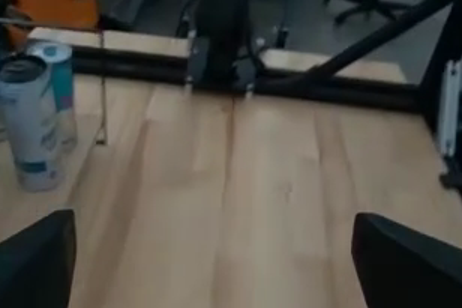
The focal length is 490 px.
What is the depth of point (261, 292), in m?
0.55
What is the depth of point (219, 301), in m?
0.53
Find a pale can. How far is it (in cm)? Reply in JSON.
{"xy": [21, 81], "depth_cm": 48.3}
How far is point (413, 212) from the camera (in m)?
0.66
